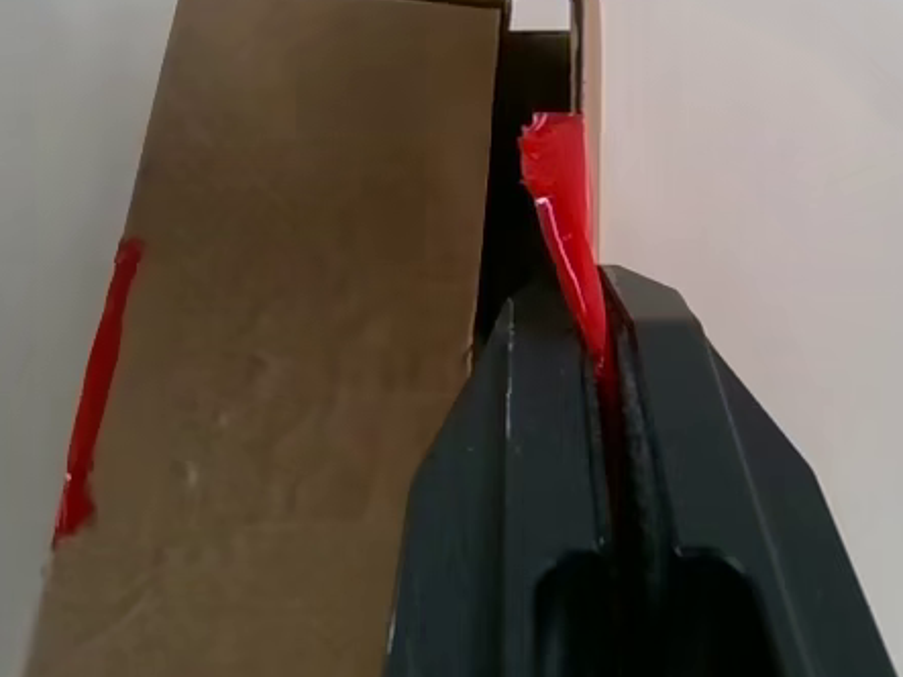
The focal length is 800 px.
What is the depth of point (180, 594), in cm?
9.7
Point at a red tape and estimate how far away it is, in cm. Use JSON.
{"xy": [74, 504], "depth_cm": 9.9}
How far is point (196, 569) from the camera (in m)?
0.10
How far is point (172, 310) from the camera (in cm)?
11.6
